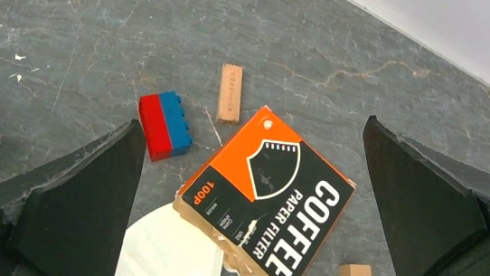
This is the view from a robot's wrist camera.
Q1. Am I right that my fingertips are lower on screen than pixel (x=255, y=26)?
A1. Yes.

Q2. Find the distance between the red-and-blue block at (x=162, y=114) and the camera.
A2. Estimated at 41.0cm.

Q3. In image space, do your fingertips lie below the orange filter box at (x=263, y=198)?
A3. No.

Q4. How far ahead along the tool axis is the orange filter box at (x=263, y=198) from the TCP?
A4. Something like 7.1cm.

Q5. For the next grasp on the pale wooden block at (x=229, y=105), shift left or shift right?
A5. I'm going with left.

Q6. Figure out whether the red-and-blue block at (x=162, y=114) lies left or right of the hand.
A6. Left.

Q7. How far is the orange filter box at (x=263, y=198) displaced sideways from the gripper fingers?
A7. 0.7cm to the right, more or less.

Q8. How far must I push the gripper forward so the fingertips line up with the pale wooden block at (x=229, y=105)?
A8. About 18.9cm.

